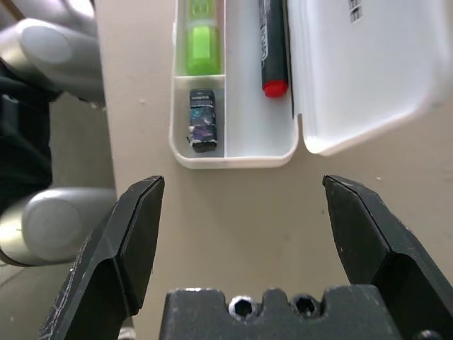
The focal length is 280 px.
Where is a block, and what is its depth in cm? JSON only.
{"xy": [202, 119], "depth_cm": 19.1}
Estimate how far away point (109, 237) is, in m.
0.081
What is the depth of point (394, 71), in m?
0.126
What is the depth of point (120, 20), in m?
0.230
